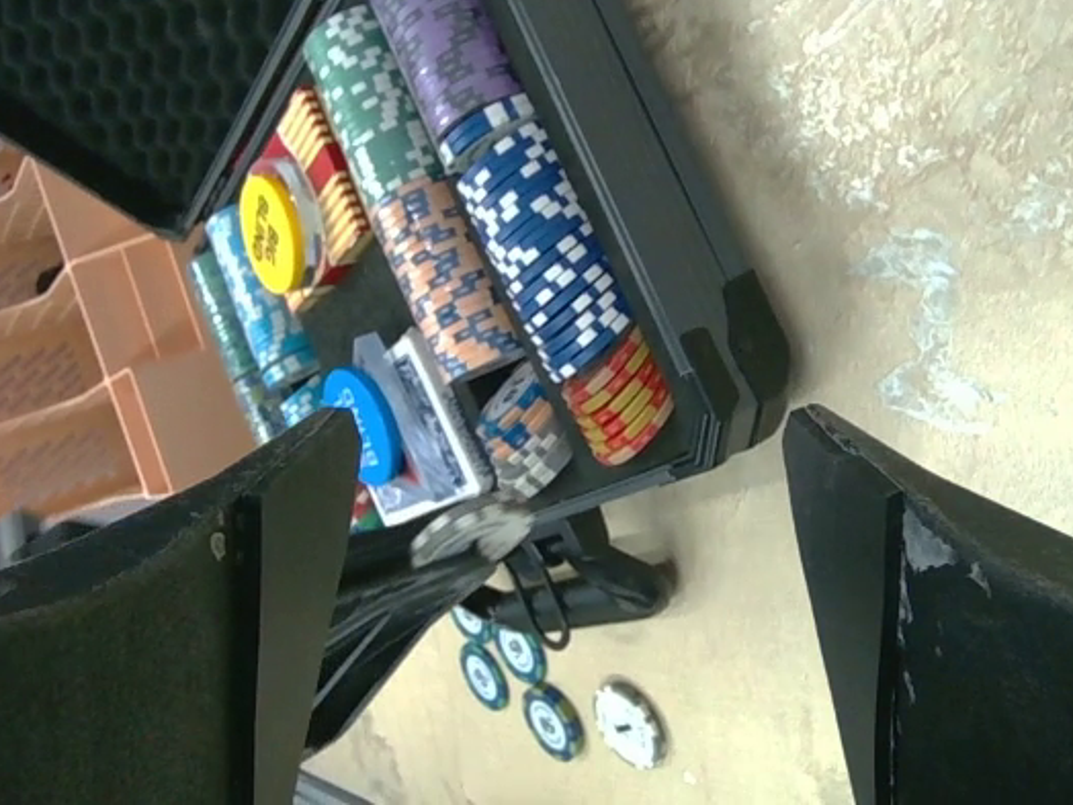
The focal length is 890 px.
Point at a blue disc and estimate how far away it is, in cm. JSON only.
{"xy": [488, 683], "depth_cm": 48.9}
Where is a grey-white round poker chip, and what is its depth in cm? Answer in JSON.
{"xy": [488, 523], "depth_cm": 28.2}
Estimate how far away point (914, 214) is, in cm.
24.0
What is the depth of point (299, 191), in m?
0.355
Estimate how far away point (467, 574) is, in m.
0.276
